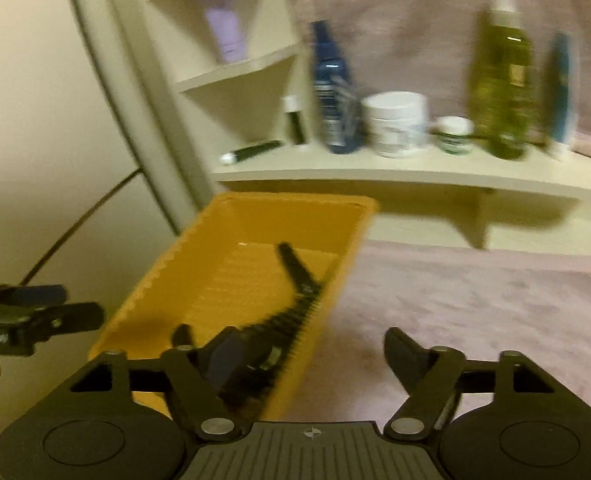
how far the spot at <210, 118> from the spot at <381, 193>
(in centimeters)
25.5 centimeters
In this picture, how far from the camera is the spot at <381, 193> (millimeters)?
435 millimeters
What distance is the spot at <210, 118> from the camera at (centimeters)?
40.3 centimeters
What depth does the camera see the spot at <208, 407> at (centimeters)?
6.2 centimeters
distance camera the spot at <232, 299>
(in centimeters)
36.4 centimeters
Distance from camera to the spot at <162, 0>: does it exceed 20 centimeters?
yes
